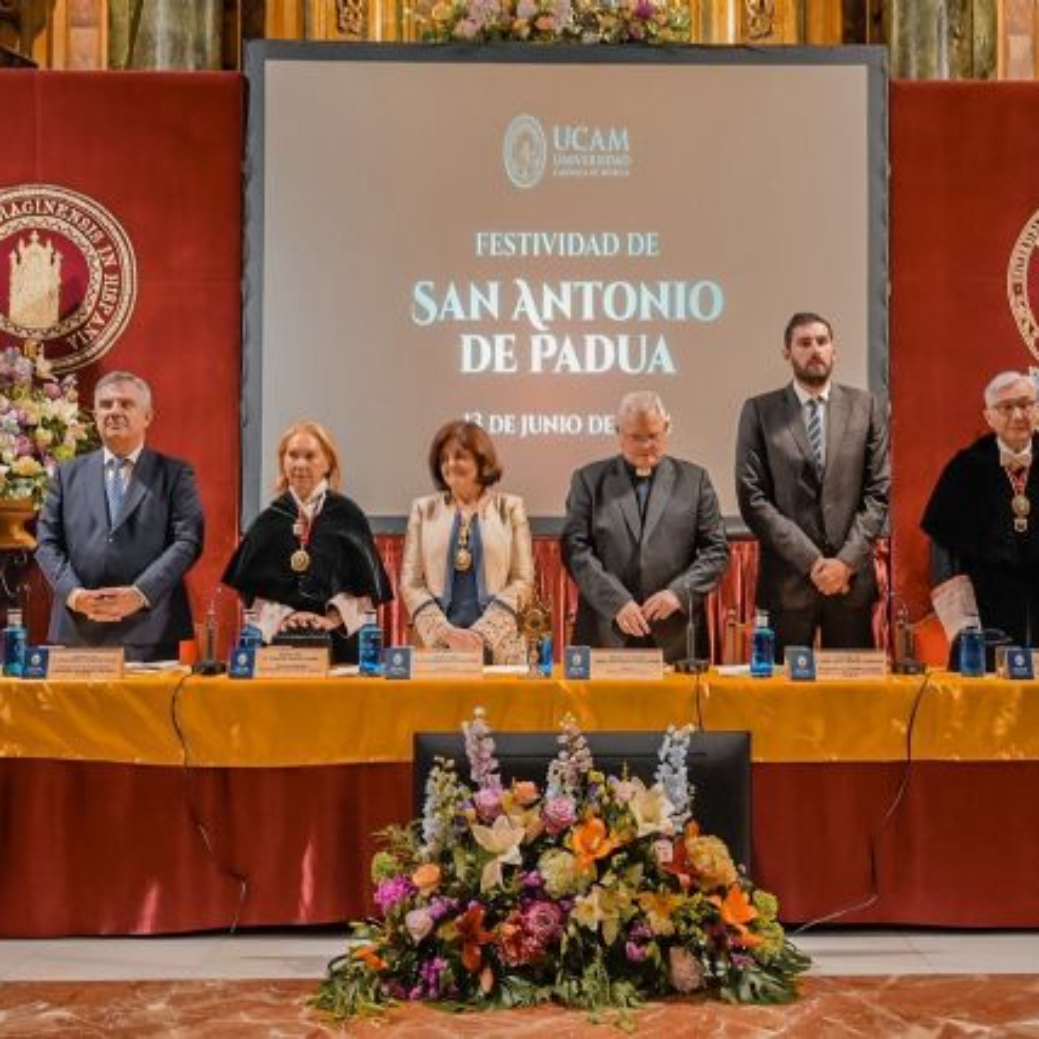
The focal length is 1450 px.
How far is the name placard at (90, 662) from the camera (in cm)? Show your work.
Opposite edges: (47, 662), (125, 662)
True span parallel to the image plane ≈ 21.2 cm
Span in the image = 125 - 47 = 78 px
Distance from the camera = focal length · true span / span in the image = 1450 · 21.2 / 78 = 394.1 cm
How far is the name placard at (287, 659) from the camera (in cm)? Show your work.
Opposite edges: (255, 661), (330, 661)
True span parallel to the image plane ≈ 20.7 cm
Span in the image = 330 - 255 = 75 px
Distance from the camera = focal length · true span / span in the image = 1450 · 20.7 / 75 = 400.2 cm
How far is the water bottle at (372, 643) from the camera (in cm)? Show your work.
Opposite edges: (374, 610), (374, 675)
True span parallel to the image plane ≈ 18.0 cm
Span in the image = 675 - 610 = 65 px
Distance from the camera = focal length · true span / span in the image = 1450 · 18.0 / 65 = 401.5 cm
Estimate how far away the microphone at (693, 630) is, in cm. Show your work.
Opposite edges: (702, 597), (693, 672)
True span parallel to the image plane ≈ 21.3 cm
Span in the image = √((702 - 693)² + (672 - 597)²) = 76 px
Distance from the camera = focal length · true span / span in the image = 1450 · 21.3 / 76 = 406.4 cm
